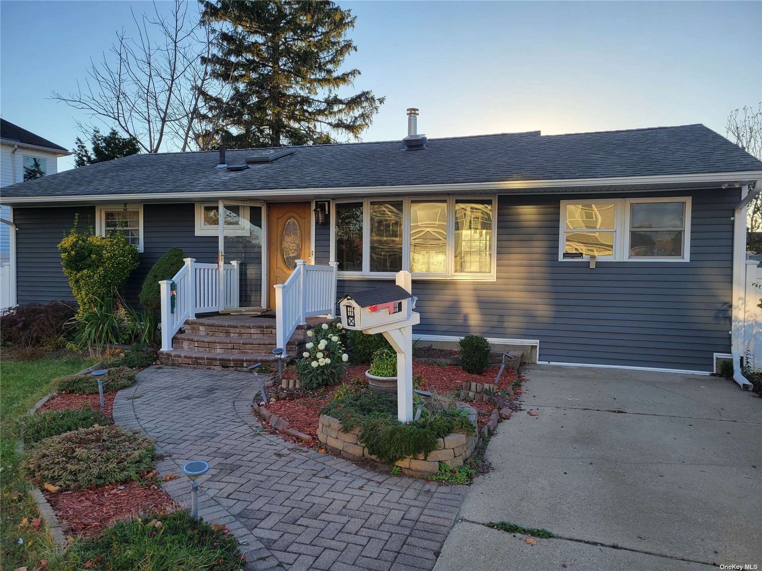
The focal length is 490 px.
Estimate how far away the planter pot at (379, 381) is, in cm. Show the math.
Edges: (365, 376), (397, 383)
Actual span: about 33.9 cm
Span in pixels = sqrt((397 - 365)^2 + (383 - 376)^2) = 33 px
Depth = focal length * actual span / span in pixels = 490 * 33.9 / 33 = 503.4 cm
